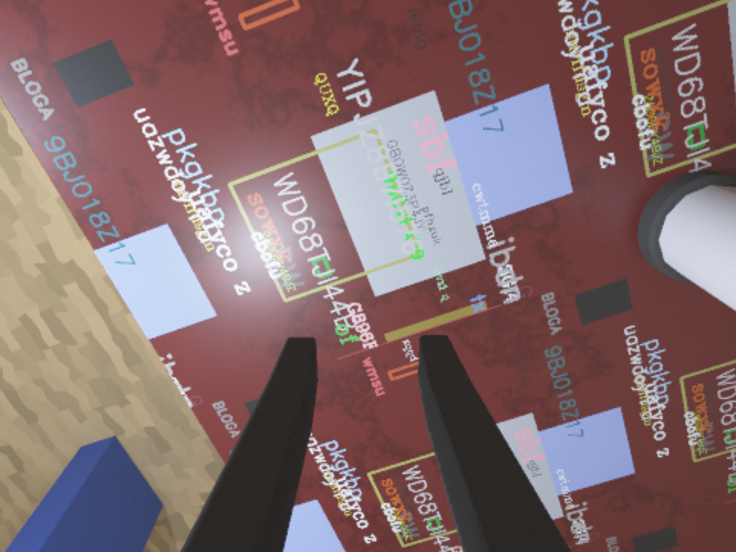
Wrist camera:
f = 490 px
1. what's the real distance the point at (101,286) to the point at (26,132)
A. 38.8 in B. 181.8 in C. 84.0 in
A
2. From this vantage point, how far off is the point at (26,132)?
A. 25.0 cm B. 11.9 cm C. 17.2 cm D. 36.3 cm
D
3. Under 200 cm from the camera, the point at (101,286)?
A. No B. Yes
B
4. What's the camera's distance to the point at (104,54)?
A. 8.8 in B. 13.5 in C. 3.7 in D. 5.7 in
B
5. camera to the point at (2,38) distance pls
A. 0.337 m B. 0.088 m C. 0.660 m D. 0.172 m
A
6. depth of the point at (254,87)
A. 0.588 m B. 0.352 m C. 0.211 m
B
